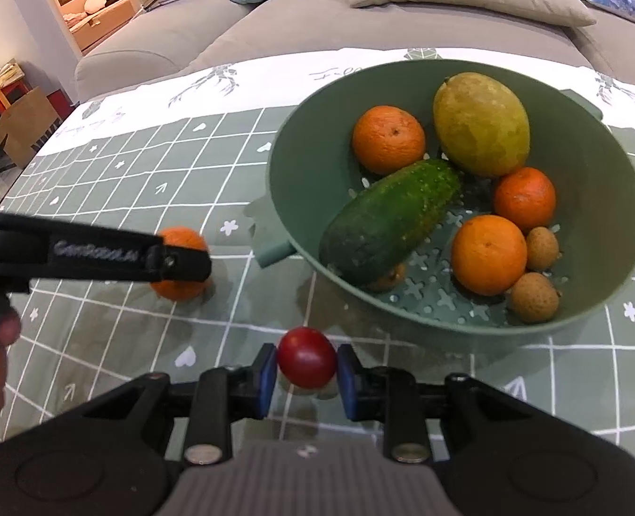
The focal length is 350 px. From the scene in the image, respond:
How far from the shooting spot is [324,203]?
0.206 meters

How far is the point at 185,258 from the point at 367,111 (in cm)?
14.3

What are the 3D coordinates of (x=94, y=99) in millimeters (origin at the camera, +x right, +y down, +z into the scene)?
(-443, -322, 554)

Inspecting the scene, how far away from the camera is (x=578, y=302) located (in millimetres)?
139

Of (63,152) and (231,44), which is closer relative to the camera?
(63,152)

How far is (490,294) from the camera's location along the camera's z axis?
173 millimetres

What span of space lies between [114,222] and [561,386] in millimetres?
368

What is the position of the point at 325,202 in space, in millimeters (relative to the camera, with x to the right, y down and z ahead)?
(4, -33, 206)

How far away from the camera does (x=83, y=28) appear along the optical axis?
6.903 feet

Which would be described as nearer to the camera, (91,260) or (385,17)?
(91,260)

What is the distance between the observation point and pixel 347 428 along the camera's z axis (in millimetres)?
163

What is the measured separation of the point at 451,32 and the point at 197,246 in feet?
1.566

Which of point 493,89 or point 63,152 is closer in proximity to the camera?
point 493,89

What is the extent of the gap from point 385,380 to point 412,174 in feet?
0.363

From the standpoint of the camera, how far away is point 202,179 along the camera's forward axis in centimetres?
30.1

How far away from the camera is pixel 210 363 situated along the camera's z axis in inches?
7.75

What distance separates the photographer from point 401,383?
9.1 cm

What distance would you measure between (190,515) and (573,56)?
64.1cm

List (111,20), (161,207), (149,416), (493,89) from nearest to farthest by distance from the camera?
(149,416)
(493,89)
(161,207)
(111,20)

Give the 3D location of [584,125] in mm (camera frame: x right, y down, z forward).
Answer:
(162, -81, 157)

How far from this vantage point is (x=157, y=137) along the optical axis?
37.5cm

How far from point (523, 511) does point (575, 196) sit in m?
0.207

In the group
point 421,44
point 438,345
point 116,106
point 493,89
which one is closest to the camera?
point 438,345
